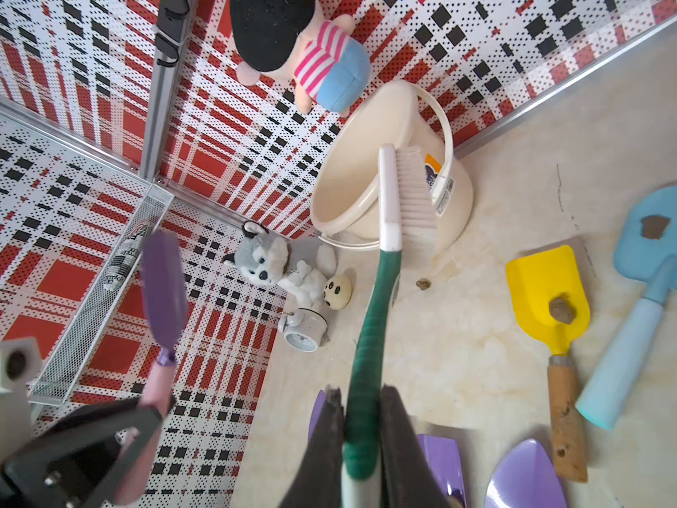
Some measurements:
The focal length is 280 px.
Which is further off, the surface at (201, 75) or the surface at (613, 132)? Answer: the surface at (201, 75)
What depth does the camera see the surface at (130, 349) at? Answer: 69.3cm
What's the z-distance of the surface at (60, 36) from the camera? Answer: 50.0cm
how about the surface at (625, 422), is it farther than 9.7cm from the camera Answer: yes
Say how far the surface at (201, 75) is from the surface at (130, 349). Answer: 57.8cm
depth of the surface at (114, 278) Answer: 63.9cm
